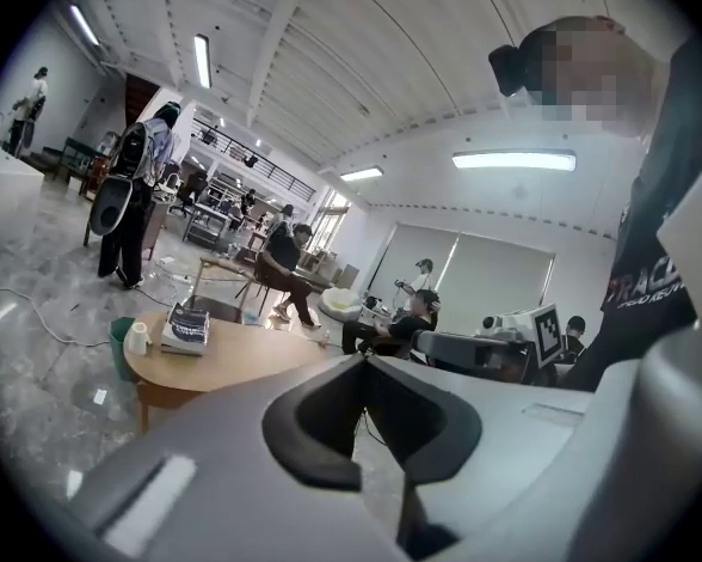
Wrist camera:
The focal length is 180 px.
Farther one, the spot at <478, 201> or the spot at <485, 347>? the spot at <478, 201>
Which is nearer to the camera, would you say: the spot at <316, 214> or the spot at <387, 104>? the spot at <387, 104>
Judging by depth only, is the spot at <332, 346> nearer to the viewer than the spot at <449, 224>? yes
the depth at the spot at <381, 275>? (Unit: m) 4.60 m
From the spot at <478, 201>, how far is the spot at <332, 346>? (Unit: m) 3.26 m
